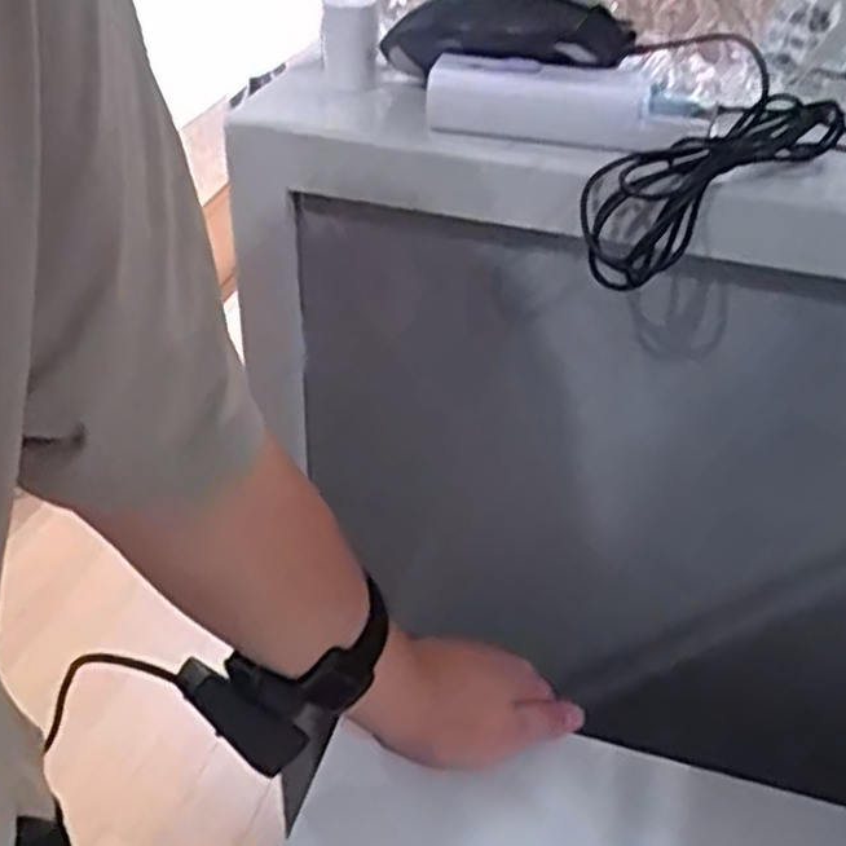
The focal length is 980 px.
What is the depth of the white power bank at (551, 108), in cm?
45.0
